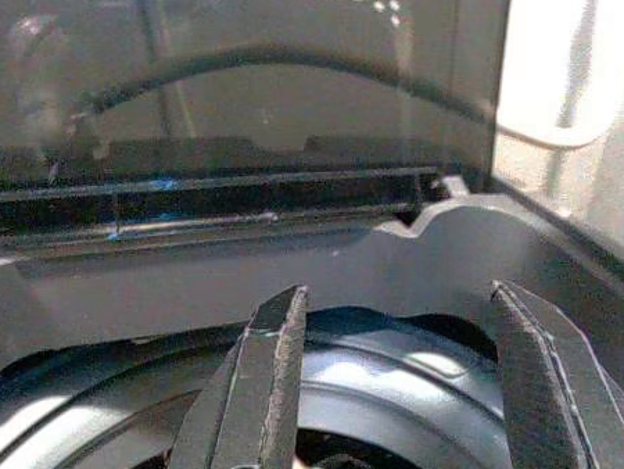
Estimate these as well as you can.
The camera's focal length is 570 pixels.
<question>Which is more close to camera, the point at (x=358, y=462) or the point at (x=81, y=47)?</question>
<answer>the point at (x=81, y=47)</answer>
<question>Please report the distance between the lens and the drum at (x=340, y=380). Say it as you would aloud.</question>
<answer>forty-four centimetres</answer>
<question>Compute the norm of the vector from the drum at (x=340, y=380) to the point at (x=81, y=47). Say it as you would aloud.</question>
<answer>twenty-nine centimetres</answer>
